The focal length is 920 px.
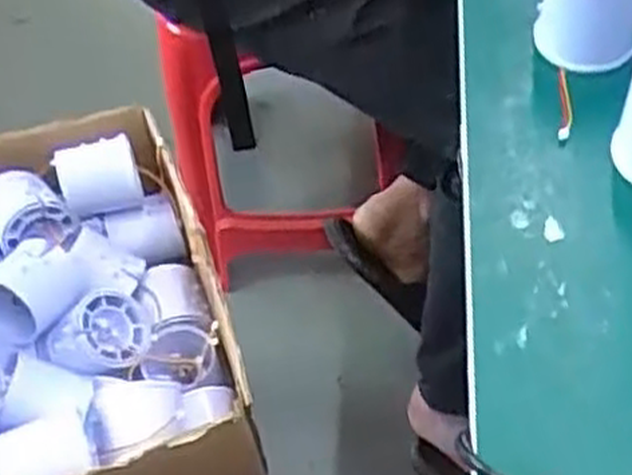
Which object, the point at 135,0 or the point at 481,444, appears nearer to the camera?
the point at 481,444

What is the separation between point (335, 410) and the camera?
3.888 ft

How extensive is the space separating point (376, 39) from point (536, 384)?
1.642 feet

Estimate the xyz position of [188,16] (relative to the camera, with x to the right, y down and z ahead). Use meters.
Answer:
(-0.138, -0.241, 1.051)

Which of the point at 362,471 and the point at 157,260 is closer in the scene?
the point at 157,260

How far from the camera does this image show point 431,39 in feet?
2.709

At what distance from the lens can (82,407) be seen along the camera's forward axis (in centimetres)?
59.9

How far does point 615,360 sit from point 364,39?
497 millimetres

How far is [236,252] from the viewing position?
3.979 feet

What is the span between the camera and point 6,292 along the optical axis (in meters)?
0.638

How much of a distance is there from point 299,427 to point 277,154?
35.9 centimetres

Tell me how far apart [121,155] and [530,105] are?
35.5cm

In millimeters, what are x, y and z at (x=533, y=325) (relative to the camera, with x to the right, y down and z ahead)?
(97, 39, 401)

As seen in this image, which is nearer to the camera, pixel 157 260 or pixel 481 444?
pixel 481 444

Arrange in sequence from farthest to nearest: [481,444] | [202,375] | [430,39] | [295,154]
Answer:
[295,154] > [430,39] > [202,375] > [481,444]

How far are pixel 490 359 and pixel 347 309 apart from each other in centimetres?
76.9

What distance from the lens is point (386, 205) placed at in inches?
42.99

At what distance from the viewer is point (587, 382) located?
389mm

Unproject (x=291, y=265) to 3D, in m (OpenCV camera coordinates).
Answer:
(-0.031, 0.037, 1.191)

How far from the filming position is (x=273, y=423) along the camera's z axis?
4.038ft

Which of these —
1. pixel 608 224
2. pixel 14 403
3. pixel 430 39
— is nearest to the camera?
pixel 608 224

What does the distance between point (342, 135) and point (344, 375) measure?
0.310 metres

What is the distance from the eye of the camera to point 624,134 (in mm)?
419
